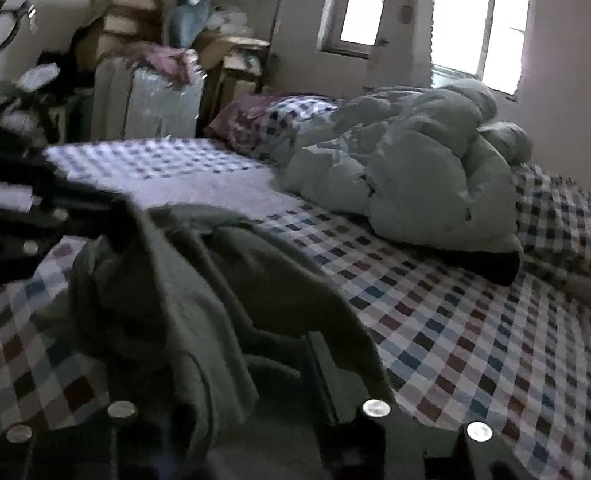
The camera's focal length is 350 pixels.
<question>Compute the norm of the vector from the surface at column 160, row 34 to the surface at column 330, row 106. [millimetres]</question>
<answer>1016 mm.</answer>
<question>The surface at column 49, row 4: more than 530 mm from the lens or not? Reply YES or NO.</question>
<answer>YES.</answer>
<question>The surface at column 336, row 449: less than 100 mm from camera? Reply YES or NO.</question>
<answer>YES.</answer>
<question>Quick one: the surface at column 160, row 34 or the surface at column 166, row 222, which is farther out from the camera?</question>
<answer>The surface at column 160, row 34.</answer>
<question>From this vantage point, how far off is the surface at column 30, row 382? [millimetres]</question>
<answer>215 mm.</answer>
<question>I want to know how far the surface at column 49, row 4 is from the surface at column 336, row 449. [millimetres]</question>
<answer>2157 mm.</answer>
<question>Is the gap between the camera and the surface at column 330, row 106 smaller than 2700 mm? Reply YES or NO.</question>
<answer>YES.</answer>
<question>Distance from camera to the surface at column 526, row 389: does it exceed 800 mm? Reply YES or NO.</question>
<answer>NO.</answer>
